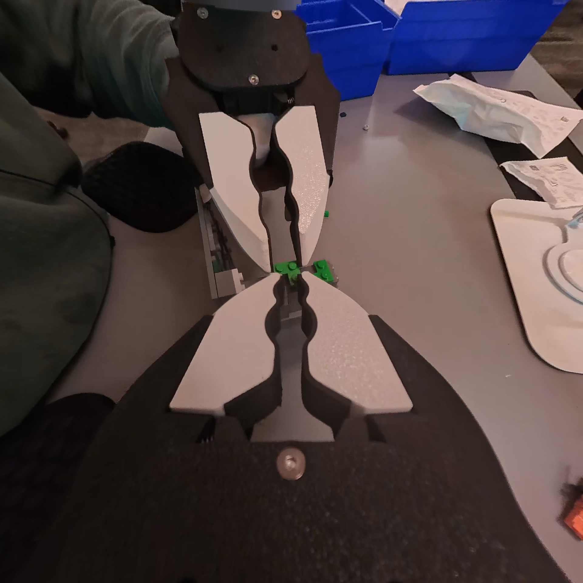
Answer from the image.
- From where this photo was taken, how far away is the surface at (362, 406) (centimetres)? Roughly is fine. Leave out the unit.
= 6
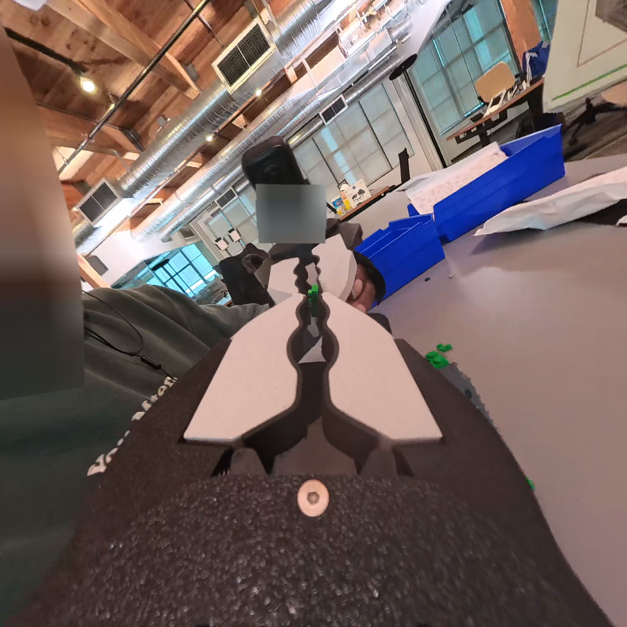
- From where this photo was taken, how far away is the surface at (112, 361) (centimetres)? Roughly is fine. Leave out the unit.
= 31
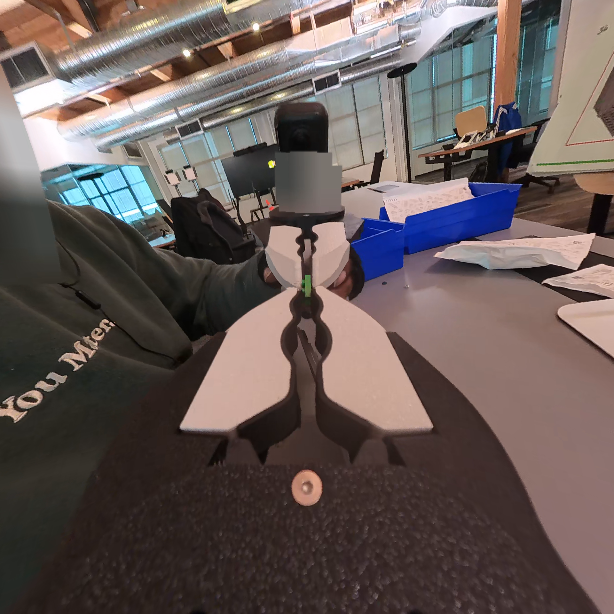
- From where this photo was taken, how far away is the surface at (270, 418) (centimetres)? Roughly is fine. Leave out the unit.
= 7
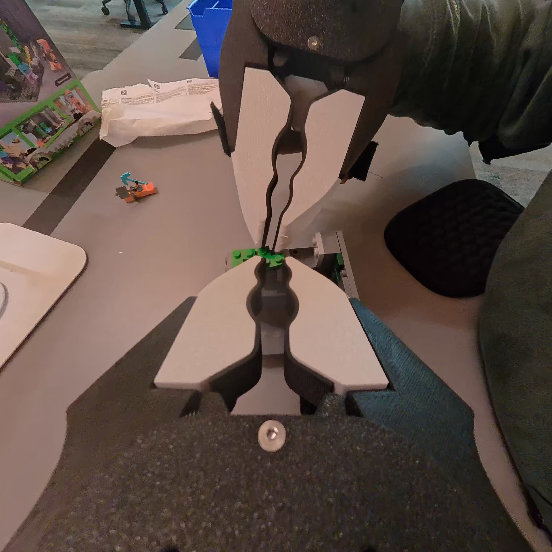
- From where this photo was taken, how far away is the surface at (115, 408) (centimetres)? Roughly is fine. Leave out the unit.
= 6
